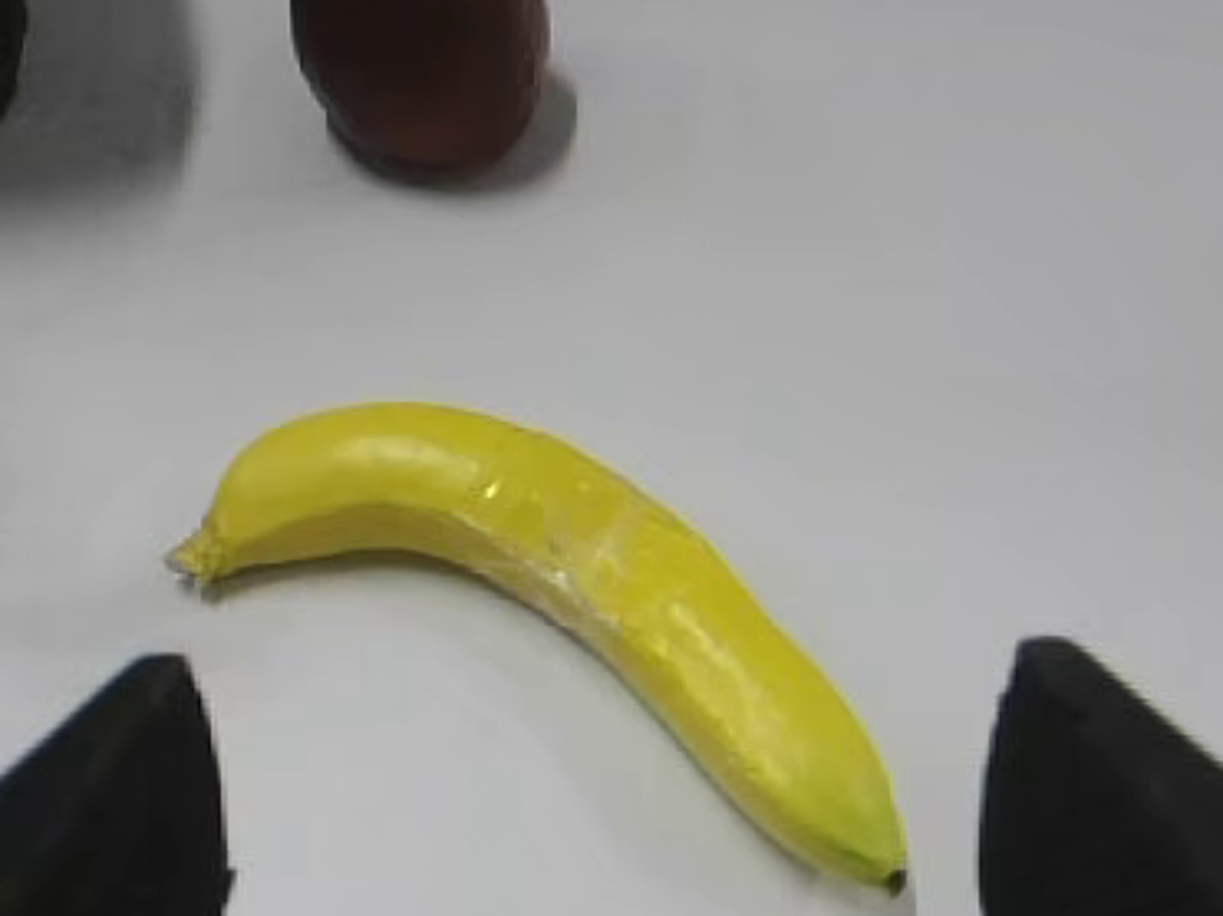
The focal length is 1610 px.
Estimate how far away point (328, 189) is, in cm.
46.5
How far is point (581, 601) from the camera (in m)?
0.348
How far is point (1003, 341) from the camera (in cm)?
42.4
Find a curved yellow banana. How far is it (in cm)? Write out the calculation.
Pixel: (558, 607)
Endpoints: (241, 452), (871, 738)
Apparent size = sqrt((871 - 241)**2 + (738 - 452)**2) = 692 px
Real size ~ 15.7 cm
Distance = focal length * real size / apparent size = 1610 * 15.7 / 692 = 36.5 cm
